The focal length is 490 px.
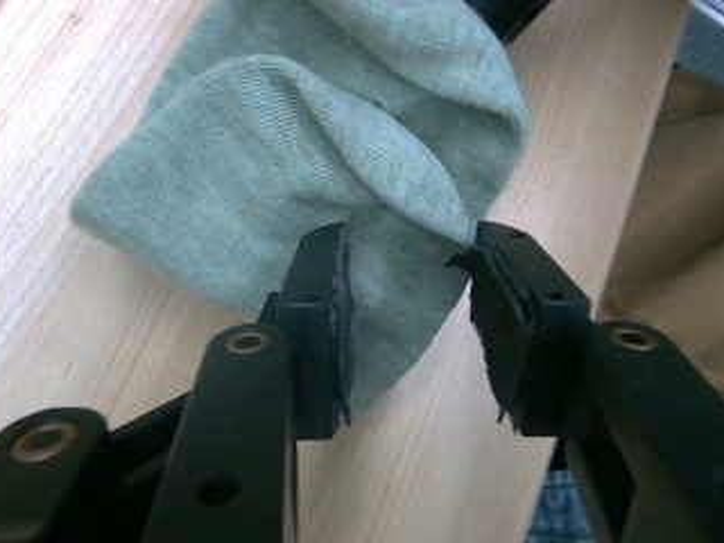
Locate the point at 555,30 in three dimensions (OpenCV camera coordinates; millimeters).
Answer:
(61, -76, 151)

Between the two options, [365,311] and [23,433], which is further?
[365,311]

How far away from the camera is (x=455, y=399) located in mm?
132

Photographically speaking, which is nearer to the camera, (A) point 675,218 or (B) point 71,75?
(B) point 71,75

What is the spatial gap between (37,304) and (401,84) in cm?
9.5

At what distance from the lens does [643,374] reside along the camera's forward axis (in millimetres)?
62

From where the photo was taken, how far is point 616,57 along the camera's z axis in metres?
0.15

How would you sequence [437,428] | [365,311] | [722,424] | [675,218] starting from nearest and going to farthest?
[722,424] < [365,311] < [437,428] < [675,218]

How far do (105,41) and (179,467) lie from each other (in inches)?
4.44

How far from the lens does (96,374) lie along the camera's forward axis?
11.4 centimetres

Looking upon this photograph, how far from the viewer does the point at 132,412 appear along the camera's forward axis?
115mm

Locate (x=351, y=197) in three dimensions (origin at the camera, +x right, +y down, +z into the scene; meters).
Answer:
(-0.002, -0.014, 0.096)

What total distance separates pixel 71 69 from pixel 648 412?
5.43 inches

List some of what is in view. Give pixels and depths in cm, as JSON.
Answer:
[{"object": "crumpled grey-green knit sock", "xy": [351, 148], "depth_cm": 8.9}]

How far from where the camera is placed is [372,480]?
4.92 inches

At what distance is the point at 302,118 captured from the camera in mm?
91

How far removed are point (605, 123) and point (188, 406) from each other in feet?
0.49

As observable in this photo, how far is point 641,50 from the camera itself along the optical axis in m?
0.16
